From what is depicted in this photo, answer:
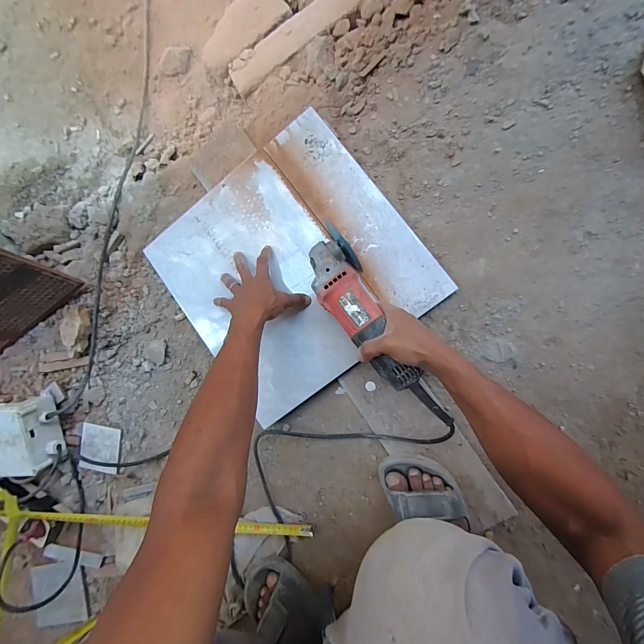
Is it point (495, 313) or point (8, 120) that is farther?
point (8, 120)

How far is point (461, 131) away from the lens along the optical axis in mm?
512

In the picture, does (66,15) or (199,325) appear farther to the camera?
(66,15)

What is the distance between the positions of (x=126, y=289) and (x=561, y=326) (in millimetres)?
778

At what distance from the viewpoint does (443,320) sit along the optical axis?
0.523 m

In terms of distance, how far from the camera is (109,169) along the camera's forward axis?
0.779 m

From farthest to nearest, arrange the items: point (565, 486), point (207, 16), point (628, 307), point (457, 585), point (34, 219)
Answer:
1. point (207, 16)
2. point (34, 219)
3. point (628, 307)
4. point (565, 486)
5. point (457, 585)

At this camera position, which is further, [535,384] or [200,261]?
[200,261]

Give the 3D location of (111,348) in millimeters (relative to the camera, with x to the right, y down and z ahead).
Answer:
(-418, 52, 626)

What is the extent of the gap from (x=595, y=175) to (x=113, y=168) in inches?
38.91

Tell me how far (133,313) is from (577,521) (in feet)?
2.364

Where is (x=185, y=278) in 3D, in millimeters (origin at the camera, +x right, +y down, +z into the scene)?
(-247, -79, 571)

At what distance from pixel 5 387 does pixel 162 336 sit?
1.207 ft

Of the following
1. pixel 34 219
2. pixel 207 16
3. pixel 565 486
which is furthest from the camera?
pixel 207 16

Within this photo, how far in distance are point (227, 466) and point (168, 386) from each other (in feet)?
1.288

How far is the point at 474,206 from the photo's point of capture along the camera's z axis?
508 mm

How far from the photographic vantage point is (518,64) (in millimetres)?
490

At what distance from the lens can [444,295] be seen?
19.88 inches

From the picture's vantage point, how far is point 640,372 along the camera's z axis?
47.7 cm

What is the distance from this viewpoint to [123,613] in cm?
19.7

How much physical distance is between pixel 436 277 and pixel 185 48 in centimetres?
79.0

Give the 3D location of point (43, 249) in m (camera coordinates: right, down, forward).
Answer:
(-0.564, -0.146, 0.639)

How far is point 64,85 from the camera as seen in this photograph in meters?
0.812
